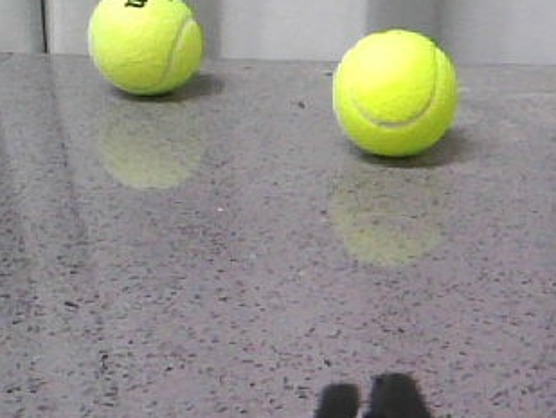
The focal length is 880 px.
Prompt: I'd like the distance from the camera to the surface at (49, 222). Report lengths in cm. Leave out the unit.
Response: 39.6

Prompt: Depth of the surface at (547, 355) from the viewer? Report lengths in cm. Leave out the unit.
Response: 29.4

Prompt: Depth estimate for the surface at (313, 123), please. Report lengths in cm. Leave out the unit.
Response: 51.9

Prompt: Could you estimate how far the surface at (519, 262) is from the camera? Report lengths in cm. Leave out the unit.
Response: 35.8

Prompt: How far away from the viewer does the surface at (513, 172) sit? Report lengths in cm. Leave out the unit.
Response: 44.8

